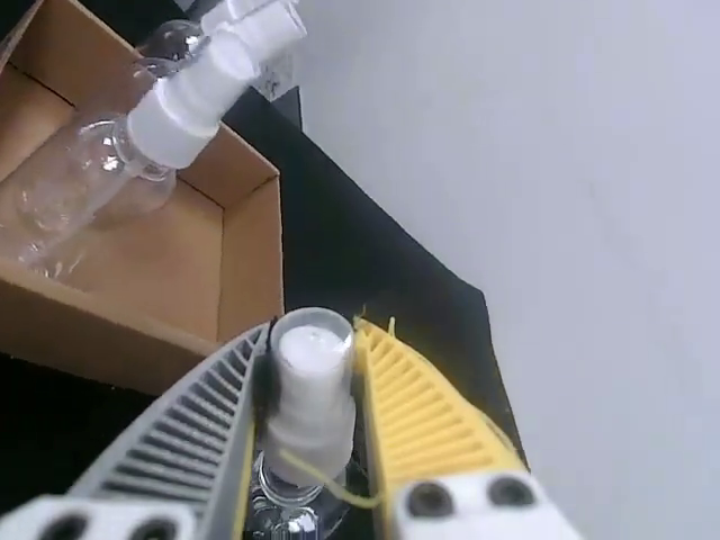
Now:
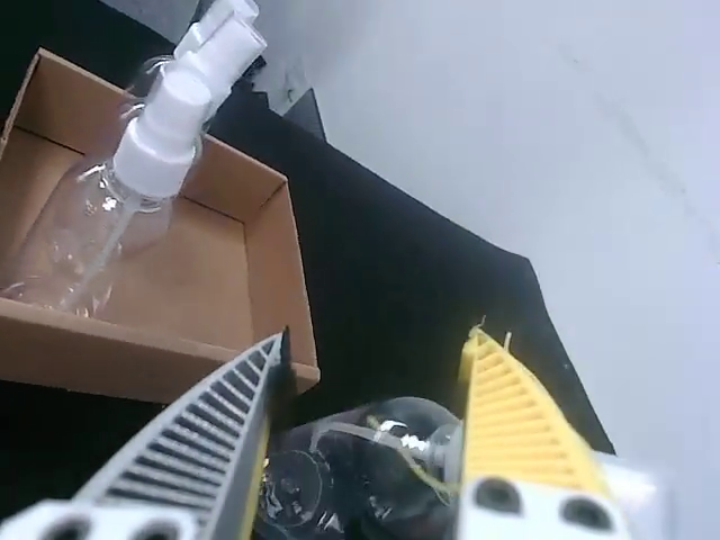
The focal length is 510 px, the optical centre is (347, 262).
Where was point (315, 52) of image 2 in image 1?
[307, 52]
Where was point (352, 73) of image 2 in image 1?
[341, 81]
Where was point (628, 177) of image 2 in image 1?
[587, 234]
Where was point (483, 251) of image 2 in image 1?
[443, 280]
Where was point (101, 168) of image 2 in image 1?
[110, 124]
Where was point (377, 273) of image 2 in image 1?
[345, 284]
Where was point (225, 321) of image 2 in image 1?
[192, 307]
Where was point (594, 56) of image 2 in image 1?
[575, 115]
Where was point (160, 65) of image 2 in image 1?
[181, 30]
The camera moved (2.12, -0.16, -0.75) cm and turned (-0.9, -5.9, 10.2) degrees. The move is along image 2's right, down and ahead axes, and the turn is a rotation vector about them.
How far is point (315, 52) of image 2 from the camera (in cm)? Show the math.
In image 1: (307, 52)
Lens distortion: small
Corrected for the turn = (307, 52) rotated by (0.9, 5.9, -10.2) degrees = (322, 50)
Shift in x = 322 - 315 = 7 px, too small to triangulate
Estimated depth ≈ 140.2 cm
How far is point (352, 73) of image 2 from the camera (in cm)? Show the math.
In image 1: (341, 81)
Lens distortion: small
Corrected for the turn = (341, 81) rotated by (0.9, 5.9, -10.2) degrees = (361, 71)
Shift in x = 361 - 352 = 9 px, too small to triangulate
Estimated depth ≈ 126.8 cm
